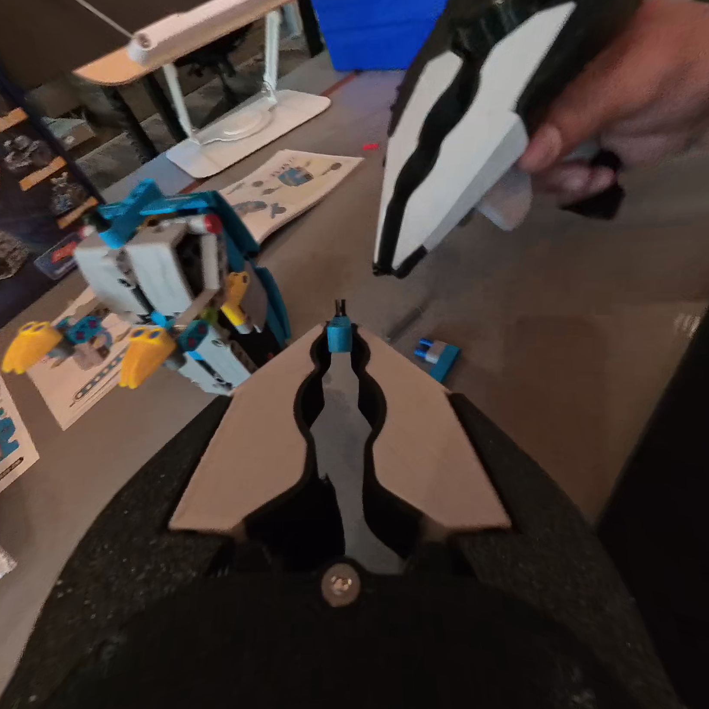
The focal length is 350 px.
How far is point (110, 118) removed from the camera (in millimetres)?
2991

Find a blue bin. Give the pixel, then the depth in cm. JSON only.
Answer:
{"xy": [380, 12], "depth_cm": 46.7}

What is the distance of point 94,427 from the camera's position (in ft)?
0.79

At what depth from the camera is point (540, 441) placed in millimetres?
171

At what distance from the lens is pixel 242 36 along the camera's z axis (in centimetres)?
198.5

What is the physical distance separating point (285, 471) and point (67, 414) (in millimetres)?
267

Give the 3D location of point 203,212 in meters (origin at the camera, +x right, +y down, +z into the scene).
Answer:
(-0.068, -0.063, 0.154)

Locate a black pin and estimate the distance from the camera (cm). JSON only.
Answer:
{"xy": [340, 306], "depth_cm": 15.9}

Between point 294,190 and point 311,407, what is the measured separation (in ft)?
1.08

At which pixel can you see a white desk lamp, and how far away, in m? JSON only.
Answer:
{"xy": [246, 124], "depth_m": 0.498}

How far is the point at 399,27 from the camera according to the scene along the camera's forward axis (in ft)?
1.54

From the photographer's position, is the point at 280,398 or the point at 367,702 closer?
the point at 367,702

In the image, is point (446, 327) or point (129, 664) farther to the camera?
point (446, 327)

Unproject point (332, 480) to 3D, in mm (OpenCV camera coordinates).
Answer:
(-12, 67, 182)

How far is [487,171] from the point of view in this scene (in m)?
0.13

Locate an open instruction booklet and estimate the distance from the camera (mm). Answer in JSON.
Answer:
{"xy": [291, 187], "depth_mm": 374}

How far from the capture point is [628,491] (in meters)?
0.14

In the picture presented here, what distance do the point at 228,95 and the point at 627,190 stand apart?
2.70 metres

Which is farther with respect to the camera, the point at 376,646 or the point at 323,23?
the point at 323,23

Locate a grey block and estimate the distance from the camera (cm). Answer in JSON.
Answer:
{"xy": [439, 355], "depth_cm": 20.4}

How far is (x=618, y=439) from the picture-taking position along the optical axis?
16.4cm

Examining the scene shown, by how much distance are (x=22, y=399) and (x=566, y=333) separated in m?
0.40
